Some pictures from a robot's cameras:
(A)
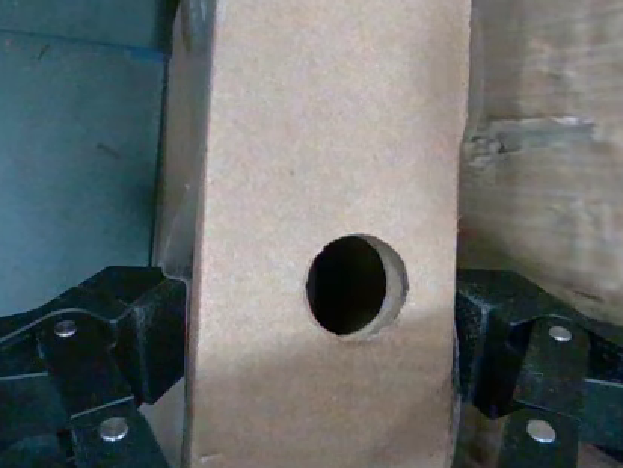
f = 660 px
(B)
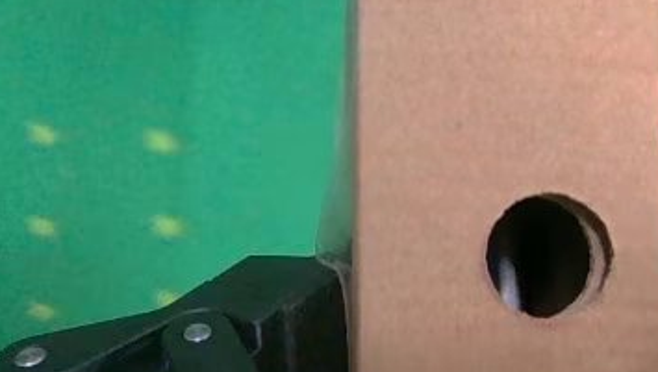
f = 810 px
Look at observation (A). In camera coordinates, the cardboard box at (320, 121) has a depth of twelve centimetres.
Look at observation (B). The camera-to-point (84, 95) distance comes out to fifty-three centimetres.
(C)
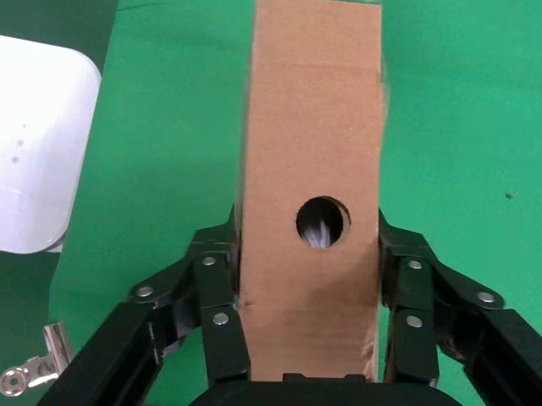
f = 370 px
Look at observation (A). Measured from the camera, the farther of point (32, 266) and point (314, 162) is point (32, 266).
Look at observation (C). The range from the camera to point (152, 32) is forty centimetres.
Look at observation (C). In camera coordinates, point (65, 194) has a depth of seventy centimetres.
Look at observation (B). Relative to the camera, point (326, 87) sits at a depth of fifty-five centimetres.
